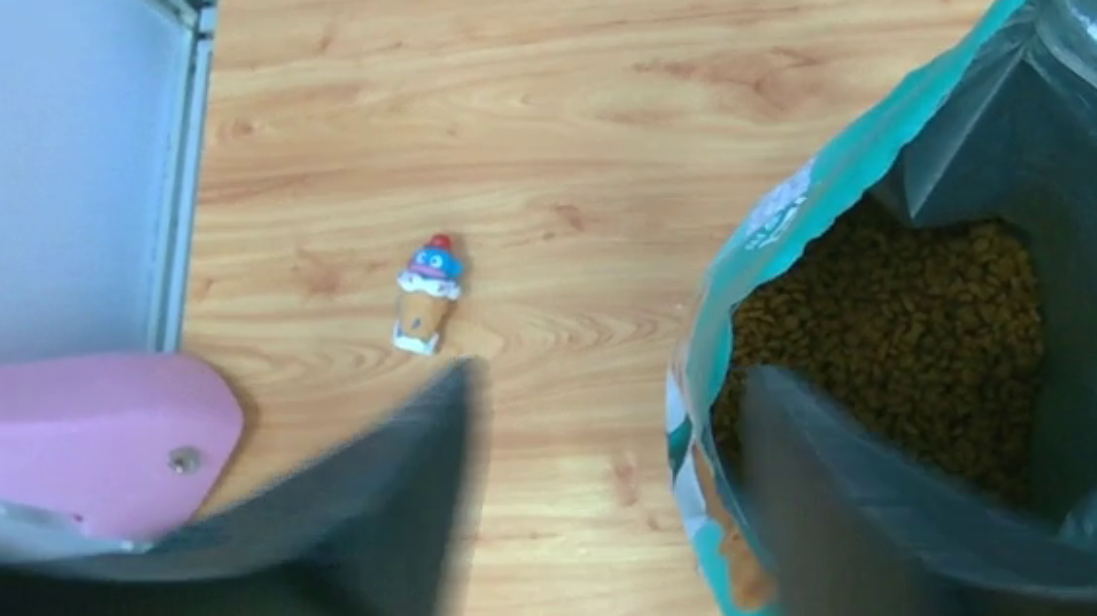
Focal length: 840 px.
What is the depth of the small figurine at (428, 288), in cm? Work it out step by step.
Actual size ≈ 7.8 cm
Edges: (422, 354), (433, 236)
Apparent size = √((433 − 422)² + (354 − 236)²) = 119 px
Distance = focal length × actual size / apparent size = 840 × 7.8 / 119 = 55.1 cm
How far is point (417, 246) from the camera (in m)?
0.59
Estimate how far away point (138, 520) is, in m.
0.53
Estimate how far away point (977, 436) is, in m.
0.32
